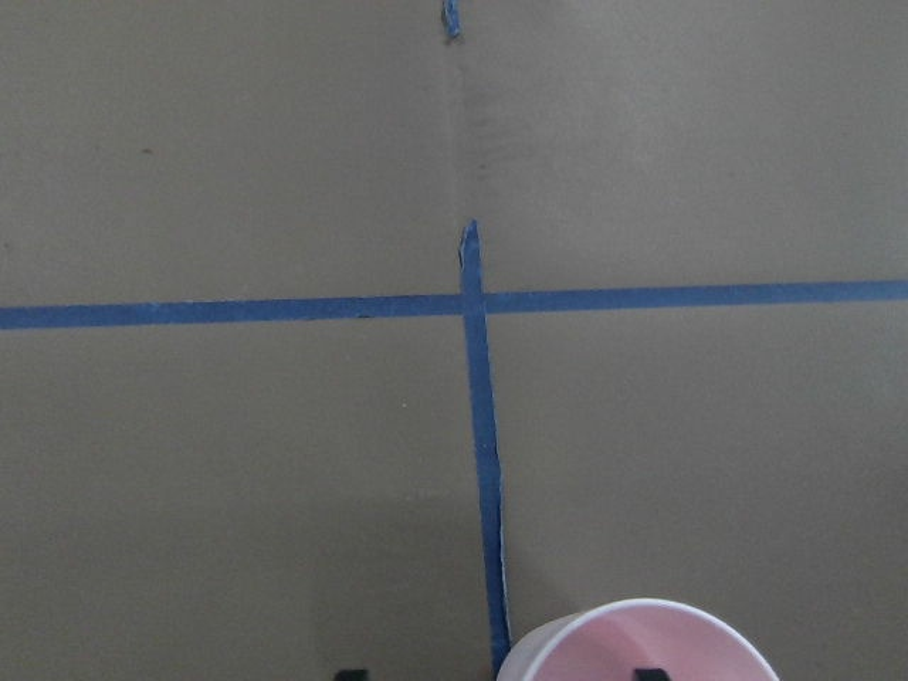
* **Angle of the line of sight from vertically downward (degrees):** 19
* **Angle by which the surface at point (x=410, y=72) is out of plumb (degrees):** 90
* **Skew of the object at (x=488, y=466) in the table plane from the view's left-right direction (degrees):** 86
